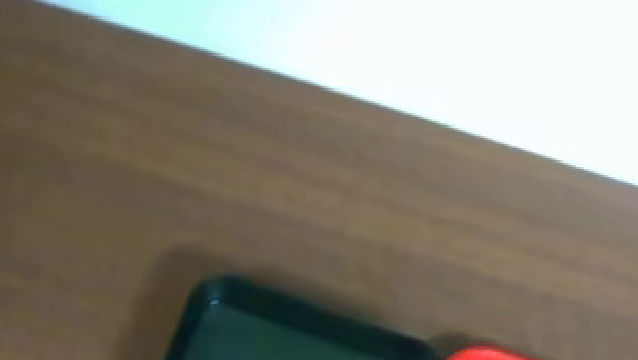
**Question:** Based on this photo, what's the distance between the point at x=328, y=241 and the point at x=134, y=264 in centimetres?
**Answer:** It comes to 15.6 centimetres.

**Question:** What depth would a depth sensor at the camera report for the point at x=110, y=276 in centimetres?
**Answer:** Depth: 49.2 centimetres.

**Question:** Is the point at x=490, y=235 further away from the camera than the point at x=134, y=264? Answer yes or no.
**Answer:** Yes.

